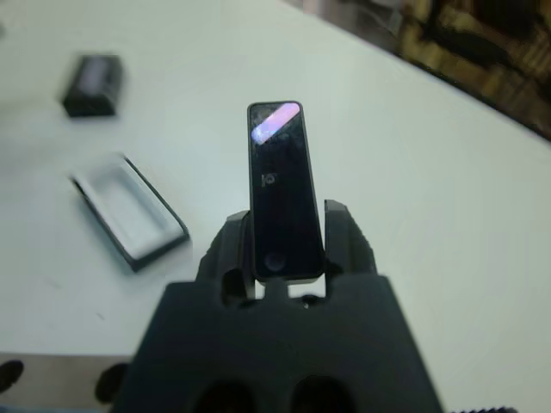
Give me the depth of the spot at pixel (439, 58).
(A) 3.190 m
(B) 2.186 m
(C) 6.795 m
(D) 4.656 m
(B)
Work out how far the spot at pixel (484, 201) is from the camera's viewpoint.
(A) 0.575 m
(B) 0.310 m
(B)
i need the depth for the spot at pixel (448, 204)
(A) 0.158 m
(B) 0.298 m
(B)
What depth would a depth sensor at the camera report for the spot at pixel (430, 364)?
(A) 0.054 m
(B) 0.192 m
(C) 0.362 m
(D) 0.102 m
(B)
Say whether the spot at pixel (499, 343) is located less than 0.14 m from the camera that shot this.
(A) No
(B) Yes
(A)
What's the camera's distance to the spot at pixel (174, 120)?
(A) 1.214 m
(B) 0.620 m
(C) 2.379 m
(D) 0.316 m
(D)
